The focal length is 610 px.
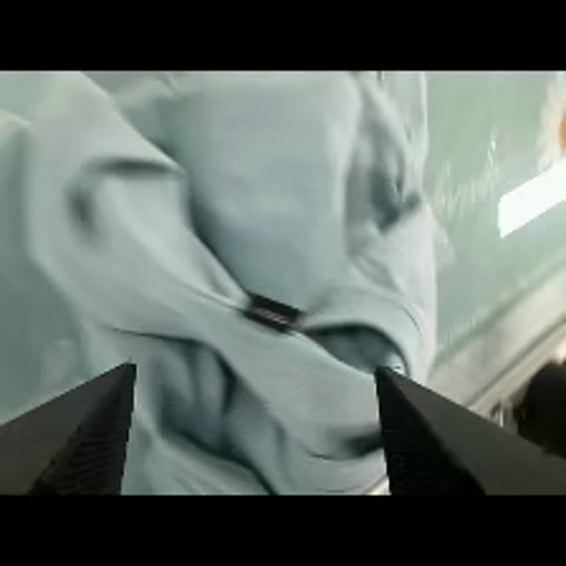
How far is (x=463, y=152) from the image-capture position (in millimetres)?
469

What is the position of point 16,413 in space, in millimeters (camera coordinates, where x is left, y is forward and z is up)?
(114, 279, -55)

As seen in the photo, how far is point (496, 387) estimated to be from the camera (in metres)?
0.567

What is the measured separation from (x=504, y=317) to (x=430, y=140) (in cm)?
20.6

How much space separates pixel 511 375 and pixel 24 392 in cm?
46.0

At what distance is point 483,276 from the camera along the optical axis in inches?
20.60

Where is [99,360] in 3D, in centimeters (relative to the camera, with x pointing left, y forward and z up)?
(8.1, 29.8, -3.3)

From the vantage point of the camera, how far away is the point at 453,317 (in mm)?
505

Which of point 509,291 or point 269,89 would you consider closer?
point 269,89

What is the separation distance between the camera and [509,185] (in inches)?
20.52

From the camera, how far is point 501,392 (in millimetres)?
572

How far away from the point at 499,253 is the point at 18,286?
0.412 metres

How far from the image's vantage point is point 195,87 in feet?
1.004

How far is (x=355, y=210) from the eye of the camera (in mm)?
397

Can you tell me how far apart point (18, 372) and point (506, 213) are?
0.423 m

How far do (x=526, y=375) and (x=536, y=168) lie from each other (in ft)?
0.653

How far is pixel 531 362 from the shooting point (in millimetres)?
598

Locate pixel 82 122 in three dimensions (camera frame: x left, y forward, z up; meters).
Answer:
(0.081, 0.269, 0.076)

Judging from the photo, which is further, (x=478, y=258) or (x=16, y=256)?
(x=478, y=258)

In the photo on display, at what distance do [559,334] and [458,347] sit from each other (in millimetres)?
178

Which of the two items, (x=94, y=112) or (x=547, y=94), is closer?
(x=94, y=112)
